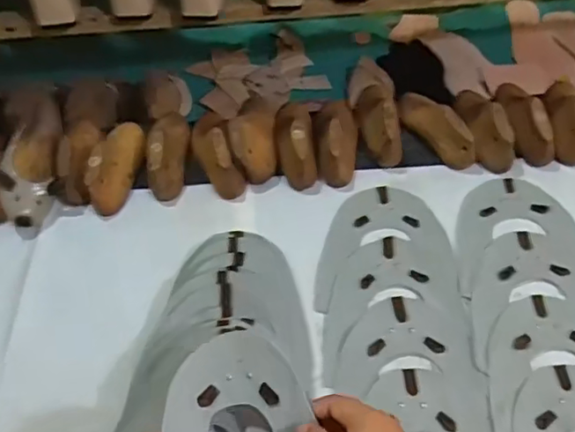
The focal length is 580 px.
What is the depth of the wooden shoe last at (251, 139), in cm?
71.0
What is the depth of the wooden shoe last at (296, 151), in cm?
70.4
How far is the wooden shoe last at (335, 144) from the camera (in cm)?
70.1
